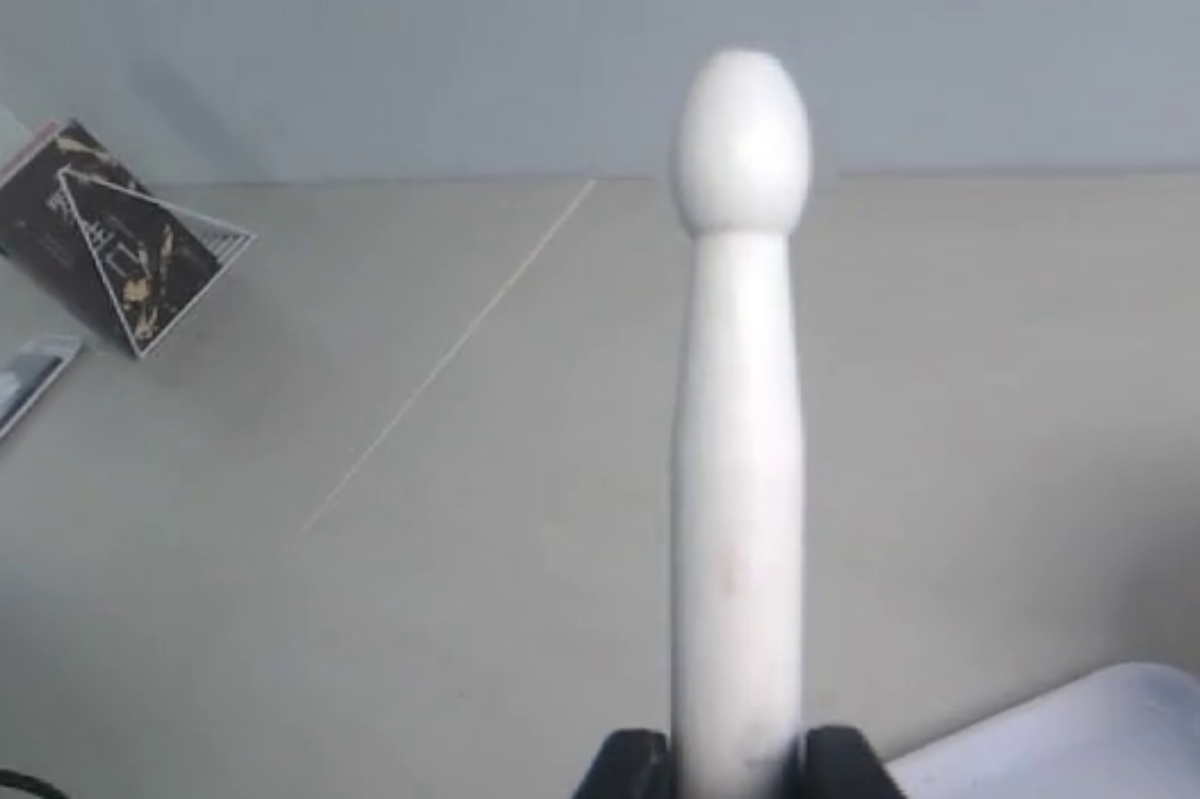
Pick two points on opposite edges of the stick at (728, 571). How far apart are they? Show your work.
True size ≈ 1.3 cm
Edge pixels: (671, 571), (804, 571)
Apparent size = 804 − 671 = 133 px
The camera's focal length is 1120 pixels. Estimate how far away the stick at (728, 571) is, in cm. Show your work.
Depth = focal length × true size ÷ apparent size = 1120 × 1.3 ÷ 133 = 10.9 cm
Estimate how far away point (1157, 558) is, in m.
0.475
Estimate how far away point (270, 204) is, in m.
1.318
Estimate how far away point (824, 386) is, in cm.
64.9
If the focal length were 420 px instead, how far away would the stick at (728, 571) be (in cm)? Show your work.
Depth = focal length × true size ÷ apparent size = 420 × 1.3 ÷ 133 = 4.1 cm
